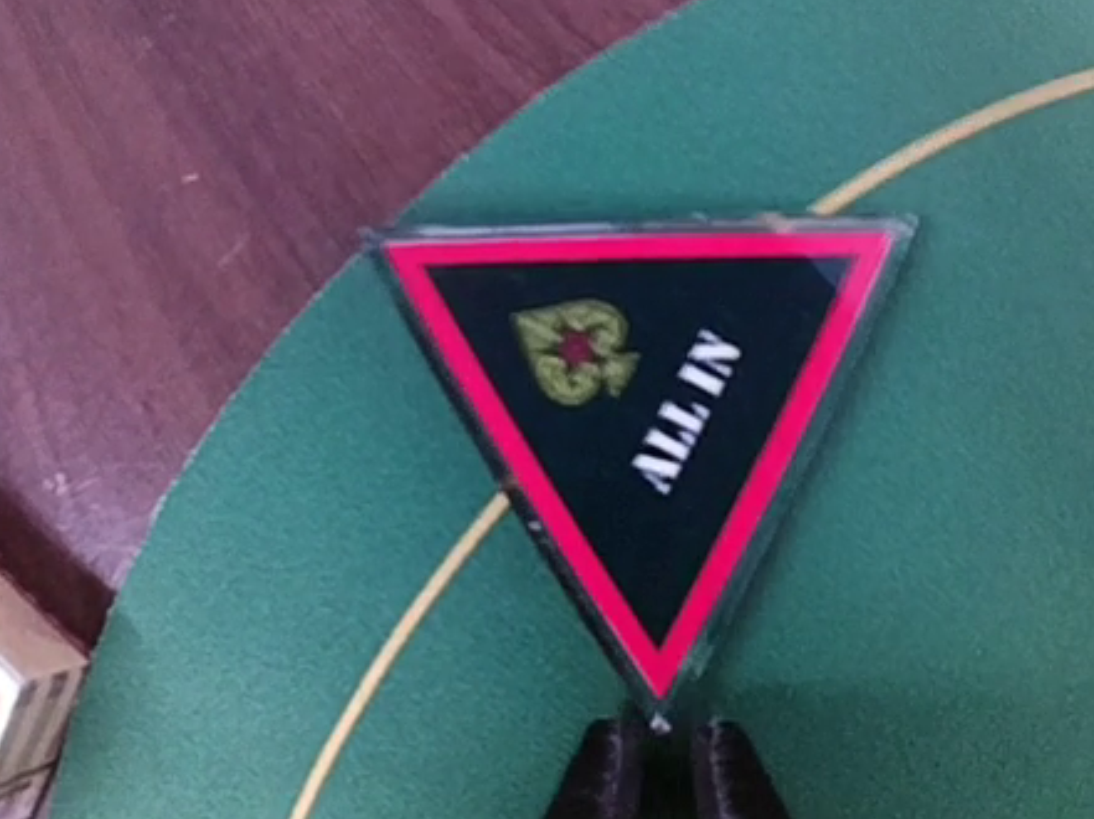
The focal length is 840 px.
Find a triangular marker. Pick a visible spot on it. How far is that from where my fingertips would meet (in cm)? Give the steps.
Where the fingertips would meet: pixel (663, 762), depth: about 9.2 cm
Triangular marker: pixel (641, 373), depth: about 9.6 cm
Forward = object depth - fingertip depth = 9.6 - 9.2 = 0.4 cm
Right of the fingertips: about -0.3 cm
Down from the fingertips: about -4.8 cm
Distance = sqrt(forward^2 + right^2 + down^2) = sqrt(0.4^2 + (-0.3)^2 + (-4.8)^2) = 4.8 cm
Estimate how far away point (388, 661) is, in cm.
9.5
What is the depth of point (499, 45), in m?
0.117
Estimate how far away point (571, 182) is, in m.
0.111
